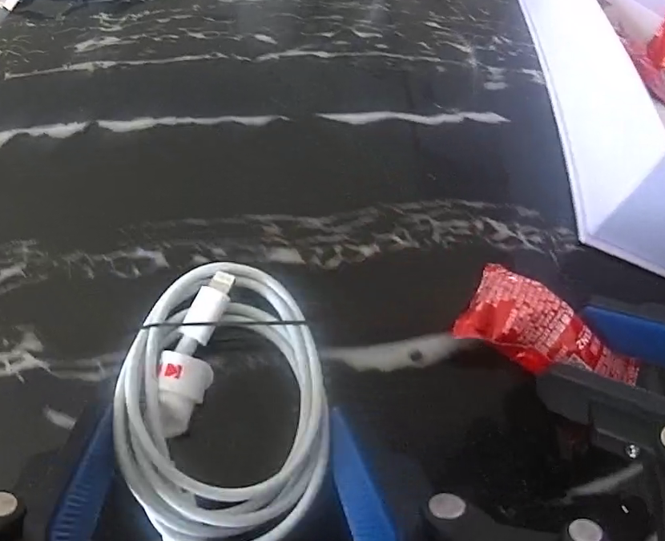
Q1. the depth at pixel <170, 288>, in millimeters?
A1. 137 mm

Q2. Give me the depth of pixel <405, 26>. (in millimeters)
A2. 237 mm

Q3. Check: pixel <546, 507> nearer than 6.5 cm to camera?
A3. no

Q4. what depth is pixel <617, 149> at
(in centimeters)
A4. 16.8 cm

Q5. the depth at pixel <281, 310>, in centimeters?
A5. 14.2 cm

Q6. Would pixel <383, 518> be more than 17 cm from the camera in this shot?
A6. no

